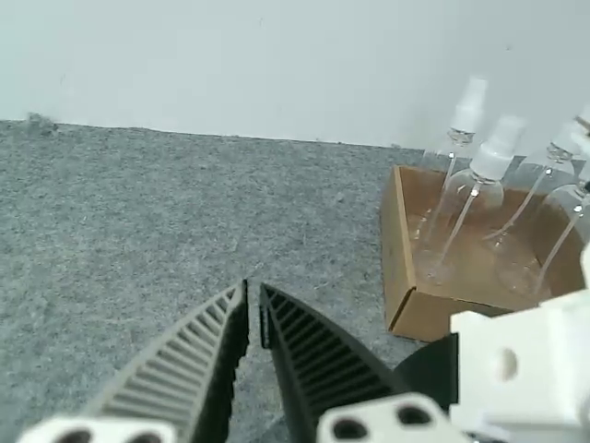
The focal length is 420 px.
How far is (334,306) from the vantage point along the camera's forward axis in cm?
40.1

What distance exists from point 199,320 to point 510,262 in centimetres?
43.8

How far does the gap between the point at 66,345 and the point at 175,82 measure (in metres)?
0.36

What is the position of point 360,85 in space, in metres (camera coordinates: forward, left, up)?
(0.580, -0.093, 0.193)

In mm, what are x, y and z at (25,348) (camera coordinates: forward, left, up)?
(330, 213, -98)

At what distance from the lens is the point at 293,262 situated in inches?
16.98

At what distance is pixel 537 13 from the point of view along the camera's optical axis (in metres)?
0.52

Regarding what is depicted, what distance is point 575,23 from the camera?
53.5 centimetres

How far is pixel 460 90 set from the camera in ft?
1.97

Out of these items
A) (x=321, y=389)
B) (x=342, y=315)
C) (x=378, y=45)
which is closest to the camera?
(x=321, y=389)

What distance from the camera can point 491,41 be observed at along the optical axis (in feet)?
1.79

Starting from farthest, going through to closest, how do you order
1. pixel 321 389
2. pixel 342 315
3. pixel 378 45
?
1. pixel 378 45
2. pixel 342 315
3. pixel 321 389

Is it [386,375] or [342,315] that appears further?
[342,315]

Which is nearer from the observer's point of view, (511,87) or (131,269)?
(131,269)

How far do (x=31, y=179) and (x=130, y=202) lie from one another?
0.12m

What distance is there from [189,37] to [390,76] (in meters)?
0.27

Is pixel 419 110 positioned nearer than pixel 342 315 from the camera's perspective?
No

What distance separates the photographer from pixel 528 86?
1.946ft

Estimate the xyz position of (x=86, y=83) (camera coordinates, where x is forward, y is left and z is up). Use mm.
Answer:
(550, 273, 185)

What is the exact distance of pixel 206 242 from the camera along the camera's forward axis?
43.3cm

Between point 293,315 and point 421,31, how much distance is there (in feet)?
1.73

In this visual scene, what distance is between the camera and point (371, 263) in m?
0.44

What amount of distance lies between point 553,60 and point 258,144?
418 mm
